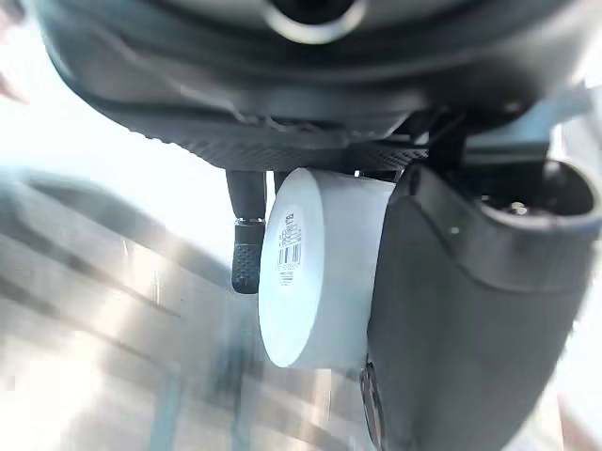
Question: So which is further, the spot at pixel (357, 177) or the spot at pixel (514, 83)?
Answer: spot at pixel (357, 177)

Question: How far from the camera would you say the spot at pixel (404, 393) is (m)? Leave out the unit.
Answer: 0.060

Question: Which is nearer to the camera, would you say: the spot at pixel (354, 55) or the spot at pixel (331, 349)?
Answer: spot at pixel (354, 55)

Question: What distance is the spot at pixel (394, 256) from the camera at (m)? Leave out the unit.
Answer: 0.062

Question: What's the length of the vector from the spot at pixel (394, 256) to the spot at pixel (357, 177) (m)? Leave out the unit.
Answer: 0.038

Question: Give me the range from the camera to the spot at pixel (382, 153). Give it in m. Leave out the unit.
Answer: 0.074

